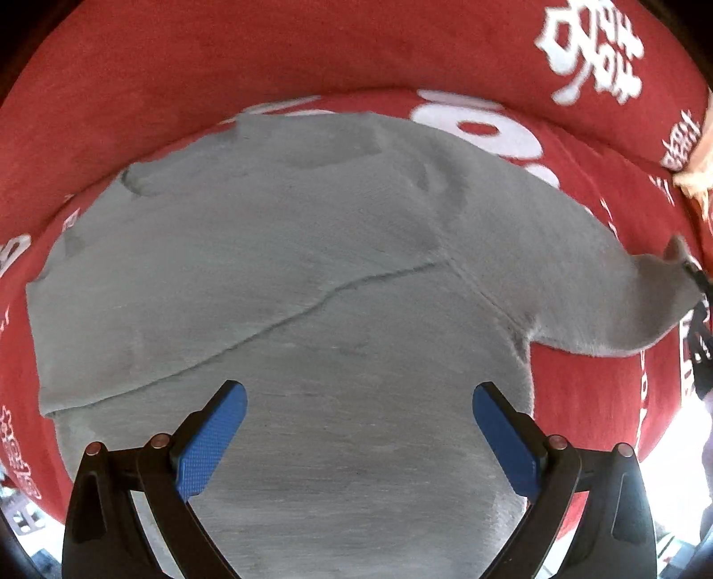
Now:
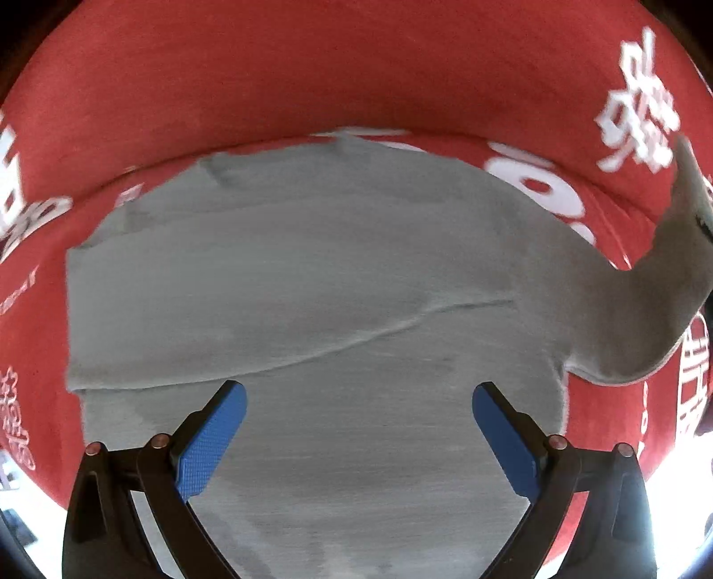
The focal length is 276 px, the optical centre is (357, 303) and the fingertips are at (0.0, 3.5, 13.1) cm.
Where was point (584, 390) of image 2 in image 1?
[559, 364]
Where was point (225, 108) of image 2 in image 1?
[128, 120]
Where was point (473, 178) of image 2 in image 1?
[388, 130]
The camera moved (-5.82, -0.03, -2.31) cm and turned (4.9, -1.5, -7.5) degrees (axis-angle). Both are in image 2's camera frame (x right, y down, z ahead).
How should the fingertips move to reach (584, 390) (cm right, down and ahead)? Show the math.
Same point in image 1: (559, 364)
Lens distortion: too large to triangulate
Depth by eye ≈ 17.0 cm
Right of the camera ≈ 19.9 cm
Down from the camera ≈ 7.7 cm
From the fingertips = (right, down, depth) - fingertips = (19.9, 7.7, 17.0) - (0.0, 3.5, 13.1) = (19.9, 4.2, 3.9) cm
If I closed now, would that point be between the fingertips? no
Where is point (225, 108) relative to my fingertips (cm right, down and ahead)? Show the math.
Same point in image 1: (128, 120)
Lens distortion: too large to triangulate
Depth by eye ≈ 18.2 cm
Right of the camera ≈ -11.9 cm
Down from the camera ≈ -17.6 cm
From the fingertips = (right, down, depth) - fingertips = (-11.9, -17.6, 18.2) - (0.0, 3.5, 13.1) = (-11.9, -21.1, 5.1) cm
If I closed now, would that point be between the fingertips? no
